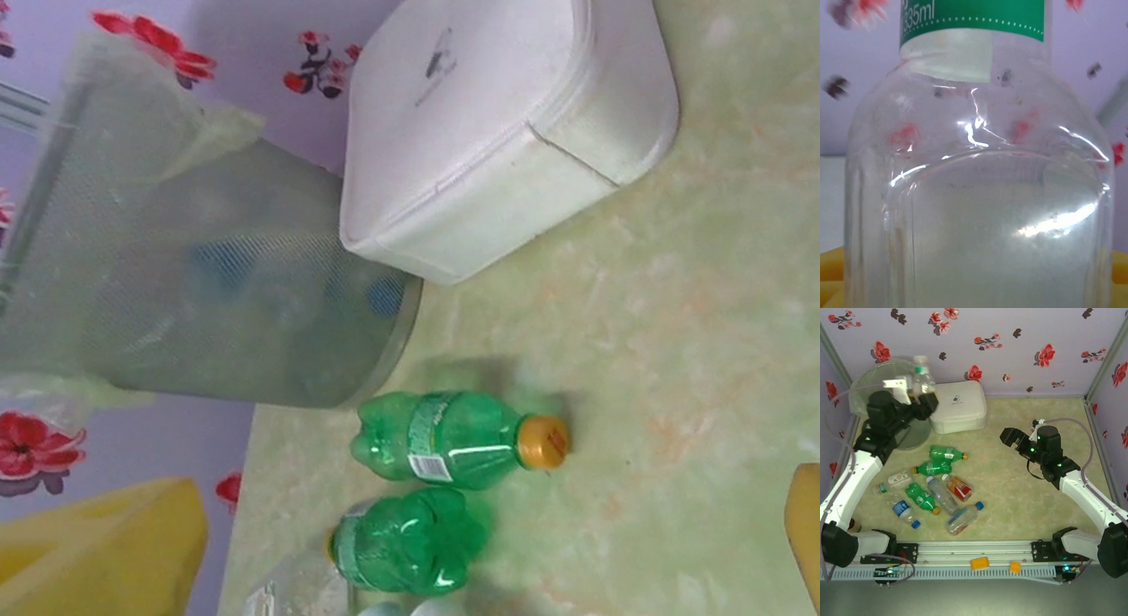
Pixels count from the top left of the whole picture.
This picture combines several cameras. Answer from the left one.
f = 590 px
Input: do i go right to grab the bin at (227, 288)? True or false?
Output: False.
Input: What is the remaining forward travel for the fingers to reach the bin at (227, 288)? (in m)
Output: 0.298 m.
